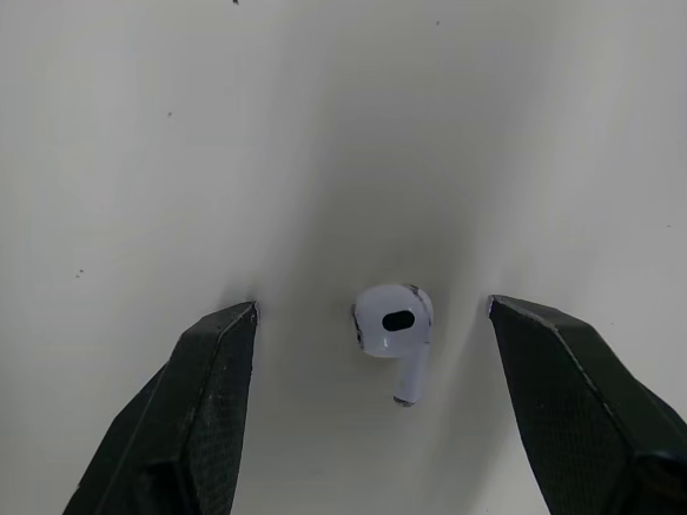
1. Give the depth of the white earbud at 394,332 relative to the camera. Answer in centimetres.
The camera is 10 centimetres from the white earbud at 394,332.
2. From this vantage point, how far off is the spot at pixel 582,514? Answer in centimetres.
It's roughly 7 centimetres from the lens.
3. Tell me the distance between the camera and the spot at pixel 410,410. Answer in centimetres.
Close to 11 centimetres.
